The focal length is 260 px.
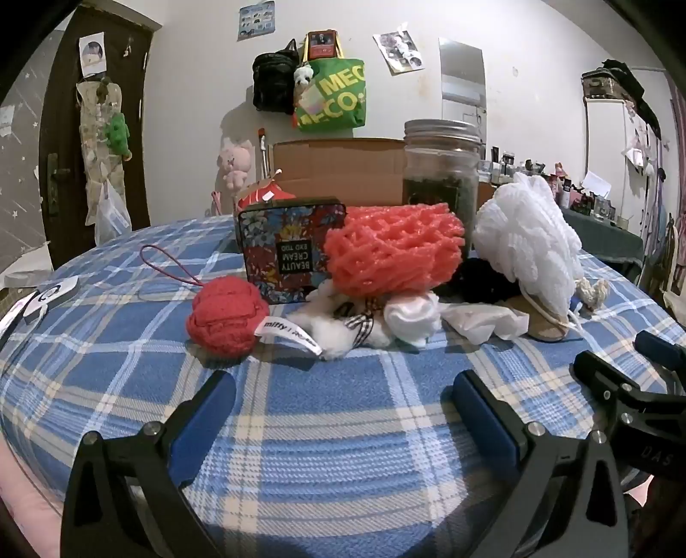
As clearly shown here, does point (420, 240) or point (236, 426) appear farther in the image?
point (420, 240)

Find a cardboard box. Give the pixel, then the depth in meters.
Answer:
(338, 168), 0.460 meters

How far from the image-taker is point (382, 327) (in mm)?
134

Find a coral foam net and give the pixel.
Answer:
[392,253]

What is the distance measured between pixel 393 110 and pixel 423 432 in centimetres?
146.2

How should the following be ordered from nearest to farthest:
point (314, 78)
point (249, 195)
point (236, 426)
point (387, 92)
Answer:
1. point (236, 426)
2. point (249, 195)
3. point (314, 78)
4. point (387, 92)

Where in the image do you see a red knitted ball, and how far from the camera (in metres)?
(225, 315), 0.118 metres

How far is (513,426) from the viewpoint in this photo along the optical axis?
0.064m

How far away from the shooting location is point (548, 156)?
1.171 metres

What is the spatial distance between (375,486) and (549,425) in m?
0.082

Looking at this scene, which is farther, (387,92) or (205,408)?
(387,92)

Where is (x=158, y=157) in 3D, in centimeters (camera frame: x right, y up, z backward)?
(-109.8, 83.3, -110.4)

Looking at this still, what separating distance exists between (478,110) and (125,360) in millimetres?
1727

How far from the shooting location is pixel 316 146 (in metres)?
0.436

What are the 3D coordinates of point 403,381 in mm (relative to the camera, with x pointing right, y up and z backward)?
(27, -38, -114)

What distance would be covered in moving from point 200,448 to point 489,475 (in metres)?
0.104

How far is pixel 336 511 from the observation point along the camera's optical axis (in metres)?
0.063

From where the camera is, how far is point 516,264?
13.4 cm

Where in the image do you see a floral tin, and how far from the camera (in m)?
(284, 253), 0.166 m

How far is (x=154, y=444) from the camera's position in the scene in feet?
0.183

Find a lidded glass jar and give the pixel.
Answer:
(441,171)

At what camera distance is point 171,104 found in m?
0.955
